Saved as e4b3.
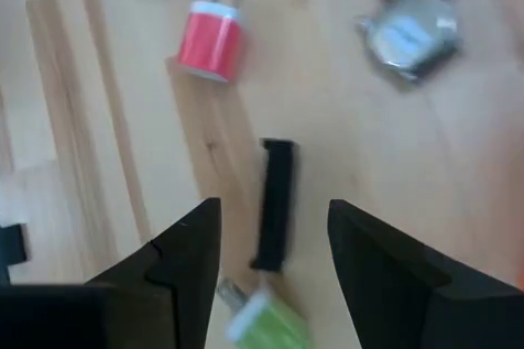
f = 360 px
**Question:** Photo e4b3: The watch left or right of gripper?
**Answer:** right

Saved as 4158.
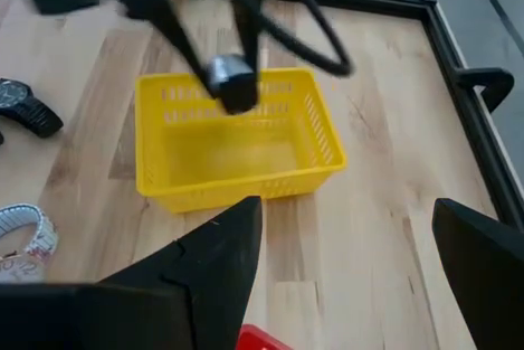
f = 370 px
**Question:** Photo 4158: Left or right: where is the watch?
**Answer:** left

